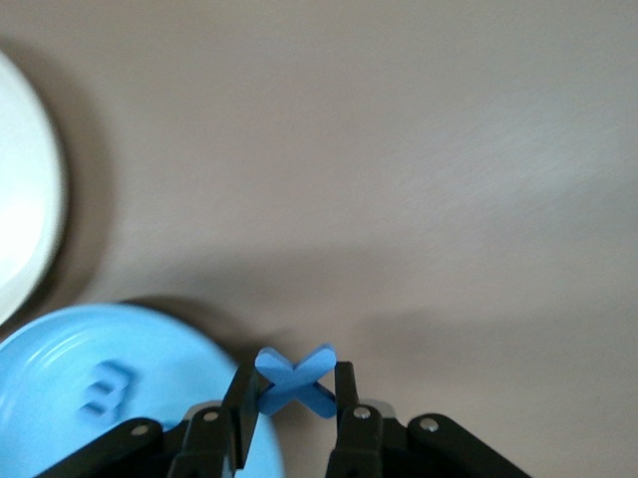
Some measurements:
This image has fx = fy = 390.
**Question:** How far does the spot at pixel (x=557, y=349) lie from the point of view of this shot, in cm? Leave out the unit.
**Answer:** 21.0

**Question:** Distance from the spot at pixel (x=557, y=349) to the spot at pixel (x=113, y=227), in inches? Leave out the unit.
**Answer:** 10.5

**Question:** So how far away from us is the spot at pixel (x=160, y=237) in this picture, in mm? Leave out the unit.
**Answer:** 231

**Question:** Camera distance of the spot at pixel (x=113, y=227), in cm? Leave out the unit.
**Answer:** 23.3

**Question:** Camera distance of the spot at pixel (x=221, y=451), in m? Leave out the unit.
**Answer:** 0.093

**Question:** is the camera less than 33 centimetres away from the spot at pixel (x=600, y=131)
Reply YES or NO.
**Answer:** YES

